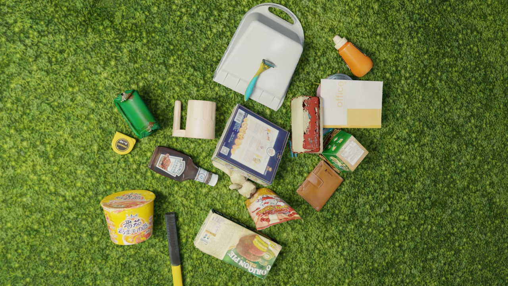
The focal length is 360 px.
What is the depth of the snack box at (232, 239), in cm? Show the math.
Edge pixels: (201, 226), (273, 263)
Actual size parallel to the image plane ≈ 24.0 cm
Size in the image = sqrt((273 - 201)^2 + (263 - 226)^2) = 81 px
Depth = focal length * actual size / size in the image = 360 * 24.0 / 81 = 106.7 cm
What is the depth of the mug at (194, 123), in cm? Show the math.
Edge pixels: (173, 119), (215, 119)
Actual size parallel to the image plane ≈ 11.8 cm
Size in the image = 215 - 173 = 42 px
Depth = focal length * actual size / size in the image = 360 * 11.8 / 42 = 101.1 cm
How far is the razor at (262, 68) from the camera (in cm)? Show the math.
Edge pixels: (273, 63), (244, 98)
Actual size parallel to the image plane ≈ 13.2 cm
Size in the image = sqrt((273 - 244)^2 + (98 - 63)^2) = 45 px
Depth = focal length * actual size / size in the image = 360 * 13.2 / 45 = 105.6 cm
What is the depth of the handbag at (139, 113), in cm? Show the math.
Edge pixels: (122, 92), (150, 134)
Actual size parallel to the image plane ≈ 13.3 cm
Size in the image = sqrt((150 - 122)^2 + (134 - 92)^2) = 50 px
Depth = focal length * actual size / size in the image = 360 * 13.3 / 50 = 95.8 cm
